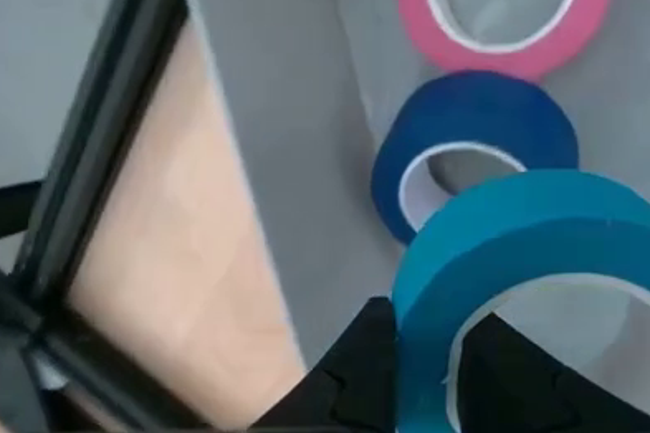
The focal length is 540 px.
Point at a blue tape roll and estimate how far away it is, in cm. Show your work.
Position in the image: (482, 111)
Opposite edges: (372, 182), (553, 101)
Size in pixels = √((553 - 372)² + (182 - 101)²) = 198 px
Physical size ≈ 5.9 cm
Depth = focal length · physical size / size in pixels = 540 · 5.9 / 198 = 16.1 cm
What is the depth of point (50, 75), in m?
1.227
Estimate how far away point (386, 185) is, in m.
0.168
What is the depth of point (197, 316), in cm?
25.1
